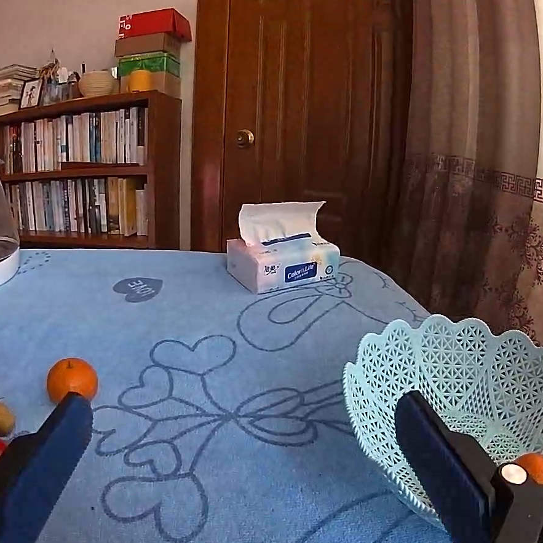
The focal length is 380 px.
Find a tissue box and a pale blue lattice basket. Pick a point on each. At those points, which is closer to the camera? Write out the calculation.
Tissue box: at (266, 268), depth ≈ 45.1 cm
Pale blue lattice basket: at (505, 390), depth ≈ 25.1 cm
Comparison: 25.1 < 45.1
Closer: pale blue lattice basket
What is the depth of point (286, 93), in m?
1.25
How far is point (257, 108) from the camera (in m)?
1.29
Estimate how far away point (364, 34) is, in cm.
110.8
